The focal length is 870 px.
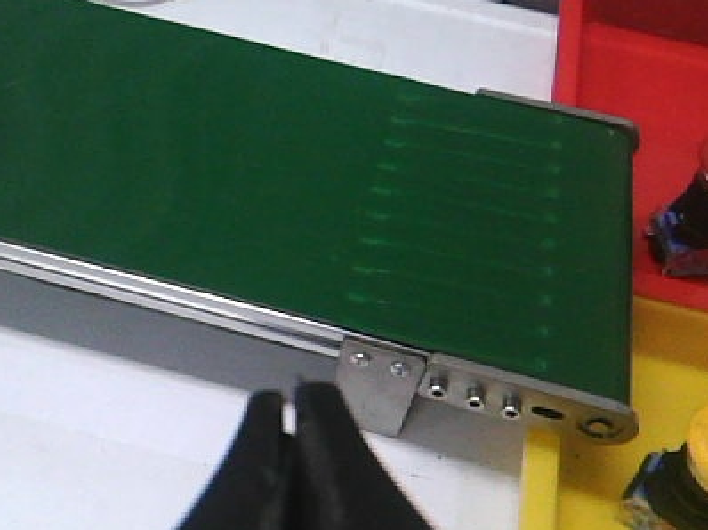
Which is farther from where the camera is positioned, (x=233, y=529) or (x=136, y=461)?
(x=136, y=461)

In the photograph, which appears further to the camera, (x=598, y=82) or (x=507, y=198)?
(x=598, y=82)

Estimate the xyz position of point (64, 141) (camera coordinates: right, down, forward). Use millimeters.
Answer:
(-127, -54, 374)

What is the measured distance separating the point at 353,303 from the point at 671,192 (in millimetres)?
238

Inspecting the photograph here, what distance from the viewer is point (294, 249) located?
14.15 inches

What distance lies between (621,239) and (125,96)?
0.229 meters

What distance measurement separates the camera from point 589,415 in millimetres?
342

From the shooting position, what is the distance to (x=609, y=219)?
39.2 cm

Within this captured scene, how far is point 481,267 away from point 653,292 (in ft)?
0.330

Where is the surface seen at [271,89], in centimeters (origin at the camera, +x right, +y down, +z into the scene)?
(-3.9, -8.3, 41.0)

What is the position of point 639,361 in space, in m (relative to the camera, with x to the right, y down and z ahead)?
(0.135, 0.045, 0.434)

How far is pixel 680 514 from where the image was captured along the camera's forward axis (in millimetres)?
357

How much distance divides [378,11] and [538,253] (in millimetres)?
253

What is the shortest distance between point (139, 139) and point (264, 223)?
71mm

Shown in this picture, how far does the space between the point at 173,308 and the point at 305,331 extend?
0.054 m

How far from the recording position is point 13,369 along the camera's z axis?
386 mm

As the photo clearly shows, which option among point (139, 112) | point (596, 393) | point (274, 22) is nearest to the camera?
point (596, 393)

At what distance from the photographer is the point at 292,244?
0.361m

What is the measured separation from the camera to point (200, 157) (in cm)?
38.0

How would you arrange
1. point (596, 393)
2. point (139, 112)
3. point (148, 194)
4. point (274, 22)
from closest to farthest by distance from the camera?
point (596, 393) < point (148, 194) < point (139, 112) < point (274, 22)

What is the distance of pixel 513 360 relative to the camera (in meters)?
0.345

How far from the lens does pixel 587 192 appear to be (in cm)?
39.9
